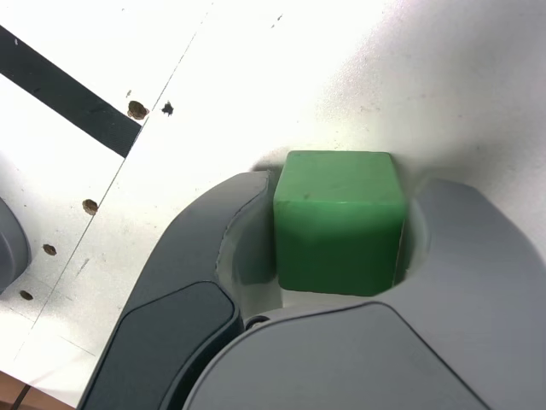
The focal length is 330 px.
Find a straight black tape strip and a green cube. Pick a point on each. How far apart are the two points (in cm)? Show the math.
Straight black tape strip: at (23, 66), depth ~ 13.9 cm
Green cube: at (339, 201), depth ~ 10.0 cm
Gap in the image plane ~ 13.7 cm
Depth gap = 13.9 - 10.0 = 3.9 cm
Straight-line distance = sqrt(gap in the image plane**2 + depth gap**2) = sqrt(13.7**2 + 3.9**2) = 14.2 cm
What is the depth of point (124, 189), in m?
0.164
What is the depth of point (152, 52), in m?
0.127
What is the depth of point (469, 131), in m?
0.122
